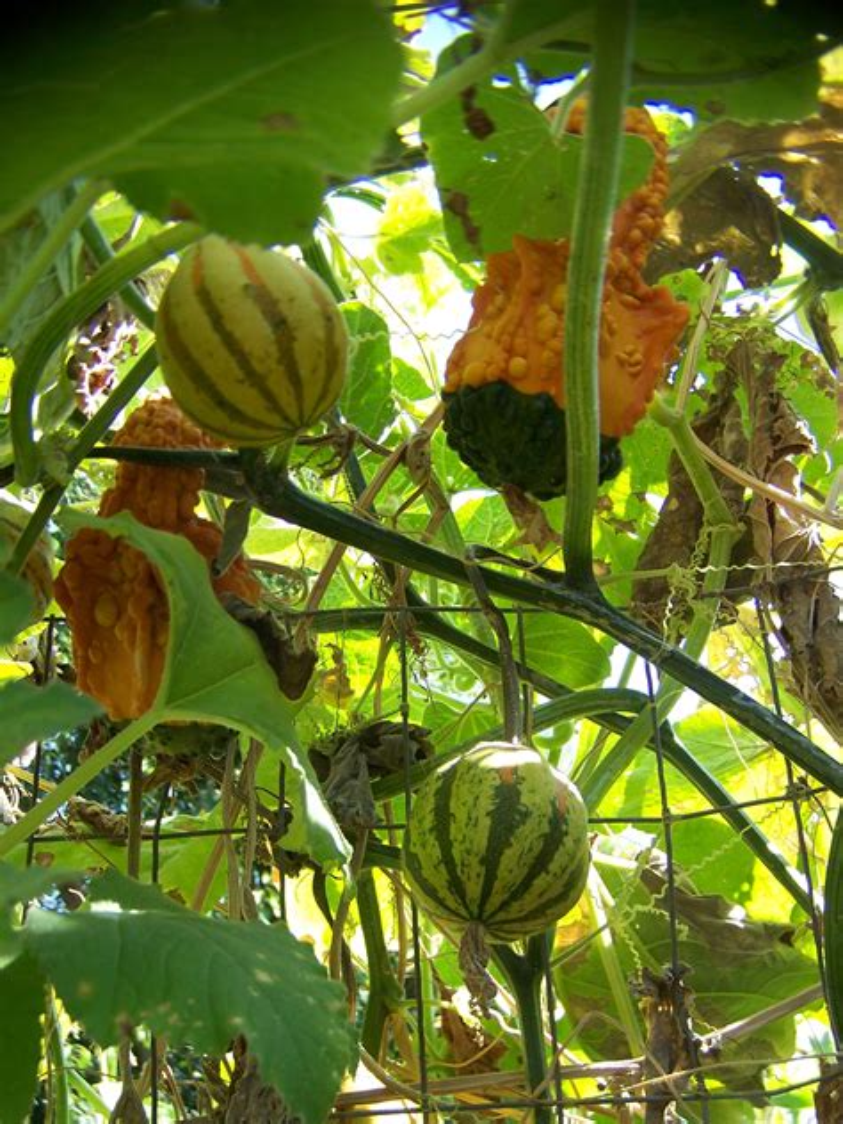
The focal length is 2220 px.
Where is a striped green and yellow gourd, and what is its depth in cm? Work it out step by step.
Pixel: (249, 342)
Edge pixels: (196, 244), (297, 431)
Apparent span = sqrt((297 - 196)**2 + (431 - 244)**2) = 213 px
Actual span ~ 8.8 cm
Distance from the camera = focal length * actual span / apparent span = 2220 * 8.8 / 213 = 91.7 cm
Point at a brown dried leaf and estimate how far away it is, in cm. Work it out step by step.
Pixel: (689, 514)
Edge pixels: (650, 625), (738, 344)
Apparent span = sqrt((738 - 650)**2 + (625 - 344)**2) = 294 px
Actual span ~ 16.1 cm
Distance from the camera = focal length * actual span / apparent span = 2220 * 16.1 / 294 = 121.6 cm
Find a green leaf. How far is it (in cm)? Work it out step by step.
Pixel: (221, 671)
Edge pixels: (121, 514), (342, 859)
Apparent span = sqrt((342 - 121)**2 + (859 - 514)**2) = 410 px
Actual span ~ 17.6 cm
Distance from the camera = focal length * actual span / apparent span = 2220 * 17.6 / 410 = 95.3 cm
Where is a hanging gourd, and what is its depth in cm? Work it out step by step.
Pixel: (532, 345)
Edge pixels: (486, 481), (664, 143)
Apparent span = sqrt((664 - 486)**2 + (481 - 143)**2) = 382 px
Actual span ~ 16.9 cm
Distance from the camera = focal length * actual span / apparent span = 2220 * 16.9 / 382 = 98.2 cm
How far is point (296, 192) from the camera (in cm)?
67.7
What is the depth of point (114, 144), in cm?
65.2
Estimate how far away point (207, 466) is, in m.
1.00
